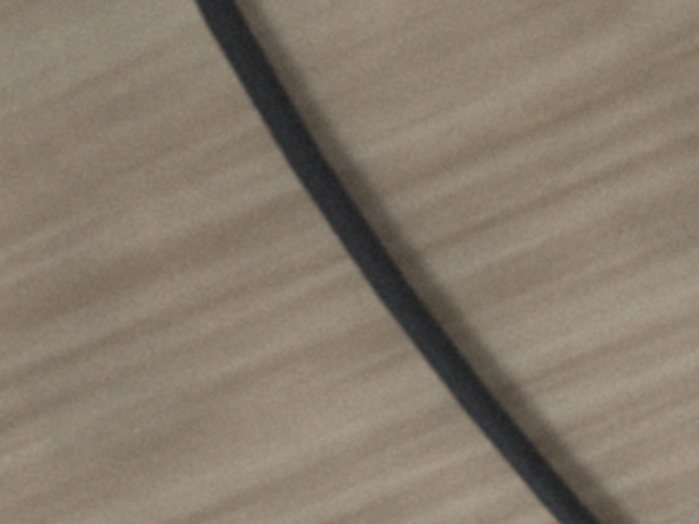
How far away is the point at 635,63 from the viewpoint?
0.592 ft

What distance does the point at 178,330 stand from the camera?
208 millimetres

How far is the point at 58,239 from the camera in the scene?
0.687 ft

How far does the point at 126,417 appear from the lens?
214 mm

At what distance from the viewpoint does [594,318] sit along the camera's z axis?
0.19 metres

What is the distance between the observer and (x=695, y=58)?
178mm

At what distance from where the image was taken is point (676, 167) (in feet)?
0.60

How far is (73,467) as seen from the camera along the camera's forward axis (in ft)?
0.72

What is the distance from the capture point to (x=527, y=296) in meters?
0.19
